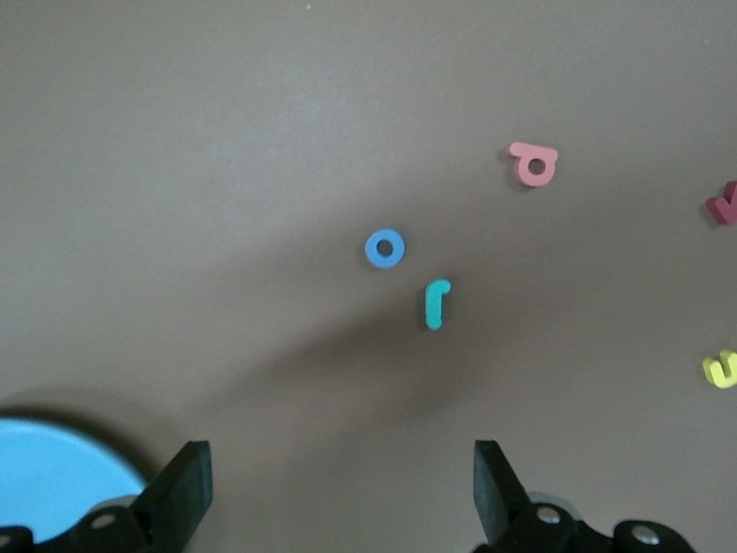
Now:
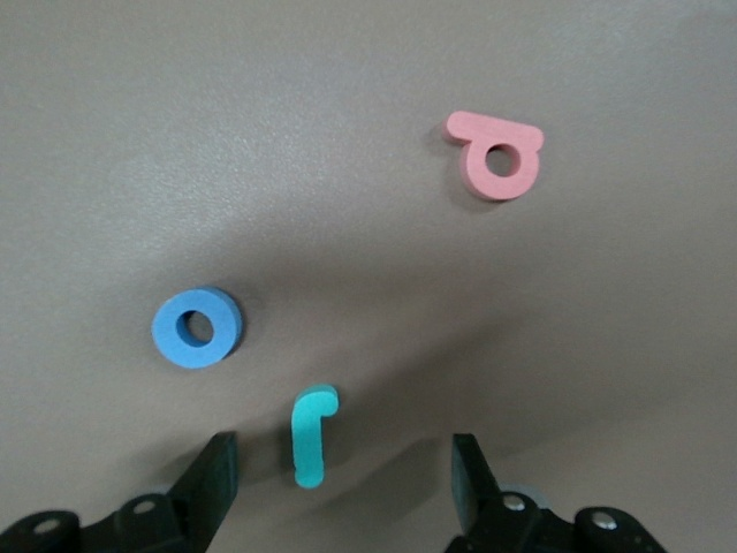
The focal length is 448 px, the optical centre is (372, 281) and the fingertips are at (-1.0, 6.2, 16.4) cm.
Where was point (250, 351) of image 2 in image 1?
[409, 260]
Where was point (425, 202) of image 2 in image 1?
[495, 187]
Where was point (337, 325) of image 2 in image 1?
[451, 247]
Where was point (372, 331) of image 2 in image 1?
[468, 250]
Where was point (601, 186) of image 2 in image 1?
[588, 178]
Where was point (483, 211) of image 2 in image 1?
[525, 191]
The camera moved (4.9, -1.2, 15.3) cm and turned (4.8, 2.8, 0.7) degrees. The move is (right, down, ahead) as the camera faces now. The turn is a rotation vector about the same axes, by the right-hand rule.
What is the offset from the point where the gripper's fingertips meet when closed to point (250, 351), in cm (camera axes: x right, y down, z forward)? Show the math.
Match in image 1: (409, 260)
Lens distortion: small
With the camera's turn undone = (409, 260) rotated by (-4.8, -2.8, -0.7) degrees = (387, 297)
Disparity in x = 387 - 250 = 137 px
Pixels from centre = 387 - 372 = 15 px
Depth = (focal length * move right - pixels from centre * move ahead) / disparity = (448 * 4.9 - 15 * 15.3) / 137 = (2195.2 - 229.5) / 137 = 1965.7 / 137 = 14.3 cm
Right of the camera = (x - centre x) * depth / focal length = (250 - 372) * 14.3 / 448 = -3.9 cm
Down from the camera = (y - centre y) * depth / focal length = (351 - 281) * 14.3 / 448 = 2.2 cm
Offset = (right, down, depth) - fingertips = (-3.9, 2.2, 14.3) - (-1.0, 6.2, 16.4) = (-2.9, -4.0, -2.1) cm
Between the fingers? no
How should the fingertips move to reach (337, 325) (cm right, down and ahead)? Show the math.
Match in image 1: (451, 247)
Lens distortion: small
With the camera's turn undone = (451, 247) rotated by (-4.8, -2.8, -0.7) degrees = (428, 284)
Disparity in x = 428 - 337 = 91 px
Pixels from centre = 428 - 372 = 56 px
Depth = (focal length * move right - pixels from centre * move ahead) / disparity = (448 * 4.9 - 56 * 15.3) / 91 = (2195.2 - 856.8) / 91 = 1338.4 / 91 = 14.7 cm
Right of the camera = (x - centre x) * depth / focal length = (337 - 372) * 14.7 / 448 = -1.1 cm
Down from the camera = (y - centre y) * depth / focal length = (325 - 281) * 14.7 / 448 = 1.4 cm
Offset = (right, down, depth) - fingertips = (-1.1, 1.4, 14.7) - (-1.0, 6.2, 16.4) = (-0.1, -4.8, -1.7) cm
Between the fingers? no
